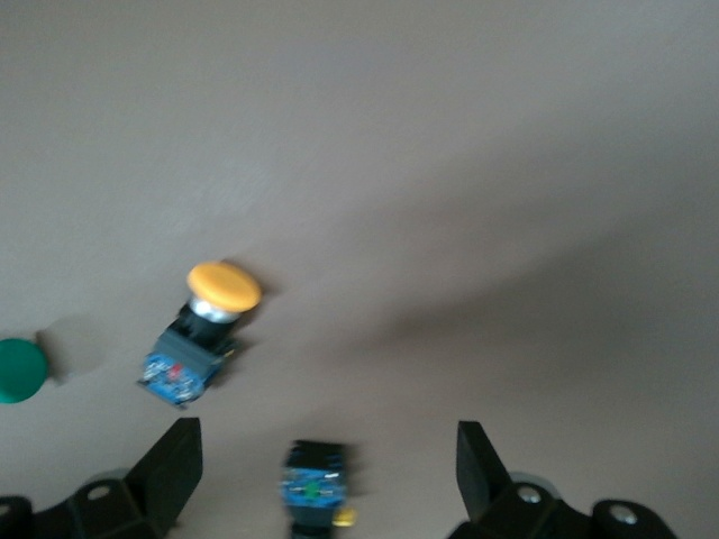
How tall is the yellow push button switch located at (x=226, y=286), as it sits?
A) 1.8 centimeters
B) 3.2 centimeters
B)
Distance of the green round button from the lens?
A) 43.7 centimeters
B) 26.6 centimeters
B)
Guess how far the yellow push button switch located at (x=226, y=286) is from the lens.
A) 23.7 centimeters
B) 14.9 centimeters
A)
